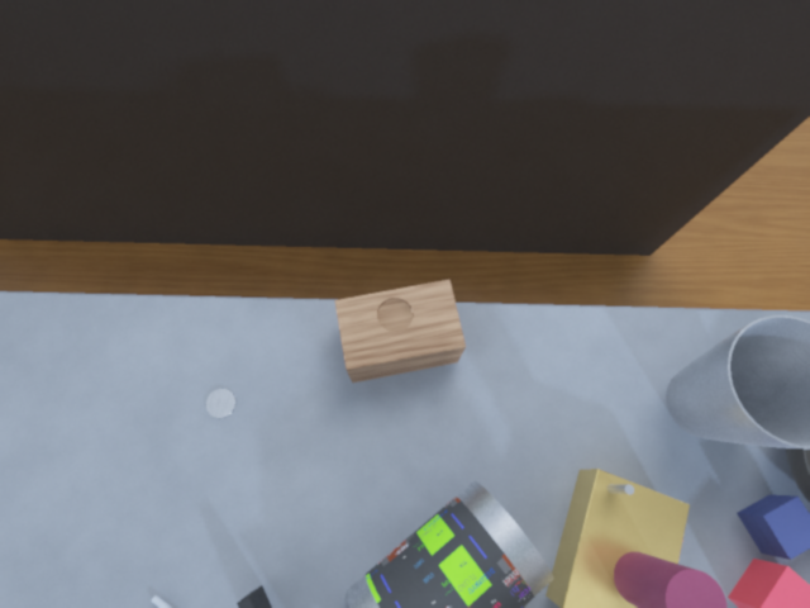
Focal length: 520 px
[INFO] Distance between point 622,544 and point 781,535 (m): 0.10
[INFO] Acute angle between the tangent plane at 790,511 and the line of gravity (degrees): 89
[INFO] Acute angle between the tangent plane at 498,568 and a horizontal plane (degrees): 6
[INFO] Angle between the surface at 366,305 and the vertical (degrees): 90
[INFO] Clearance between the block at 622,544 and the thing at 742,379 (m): 0.05
